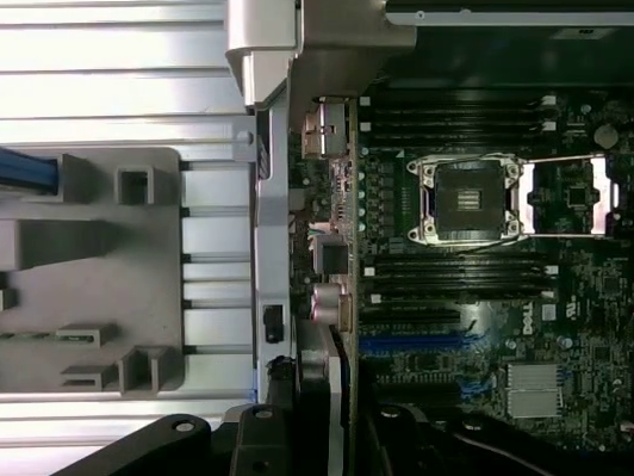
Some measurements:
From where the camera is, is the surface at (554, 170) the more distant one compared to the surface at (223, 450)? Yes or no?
Yes

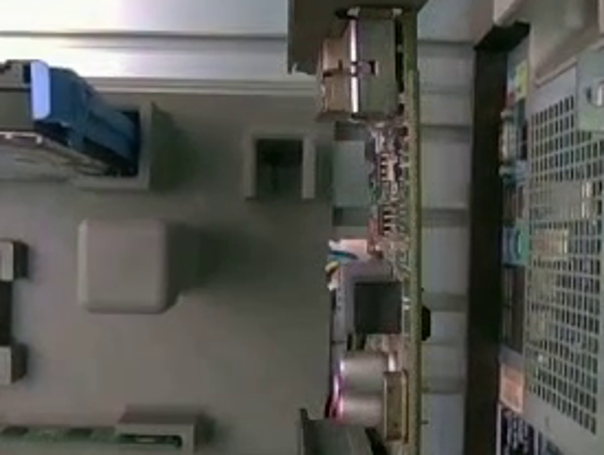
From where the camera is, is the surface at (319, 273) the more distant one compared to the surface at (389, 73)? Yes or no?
Yes

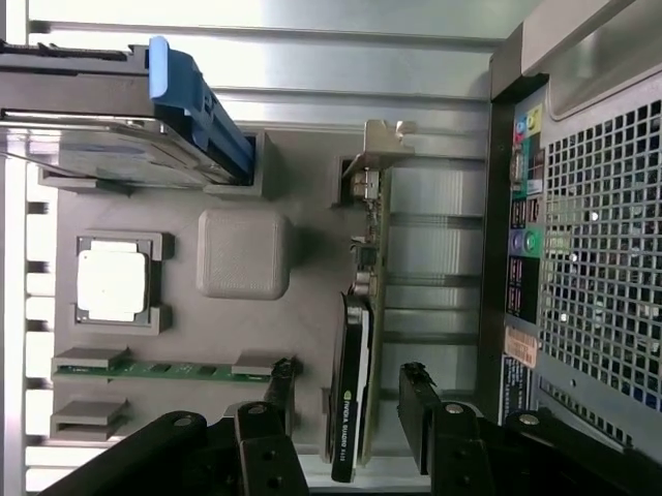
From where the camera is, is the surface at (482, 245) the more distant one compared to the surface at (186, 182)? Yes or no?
Yes

